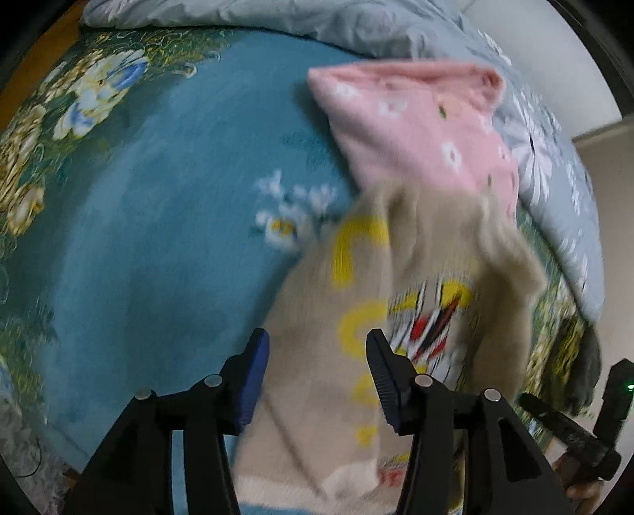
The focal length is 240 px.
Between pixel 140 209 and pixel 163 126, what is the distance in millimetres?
107

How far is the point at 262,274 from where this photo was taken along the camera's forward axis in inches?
9.44

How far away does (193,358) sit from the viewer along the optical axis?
0.215m

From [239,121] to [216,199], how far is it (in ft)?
0.342

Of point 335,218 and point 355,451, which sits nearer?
point 355,451

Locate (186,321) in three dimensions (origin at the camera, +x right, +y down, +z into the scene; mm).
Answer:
(-128, 48, 215)

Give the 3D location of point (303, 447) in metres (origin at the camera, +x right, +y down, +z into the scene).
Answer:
(-0.010, 0.167, 0.188)

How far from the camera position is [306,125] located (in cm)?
26.0

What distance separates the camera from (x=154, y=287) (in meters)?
0.207

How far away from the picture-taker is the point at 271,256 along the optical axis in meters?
0.243

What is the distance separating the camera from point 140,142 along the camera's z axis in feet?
0.661

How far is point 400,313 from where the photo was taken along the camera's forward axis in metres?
0.214

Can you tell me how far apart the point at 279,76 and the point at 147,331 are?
1.165ft

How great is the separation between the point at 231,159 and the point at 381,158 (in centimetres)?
16.1

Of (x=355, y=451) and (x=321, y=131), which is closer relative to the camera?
(x=355, y=451)

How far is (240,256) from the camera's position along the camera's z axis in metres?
0.234
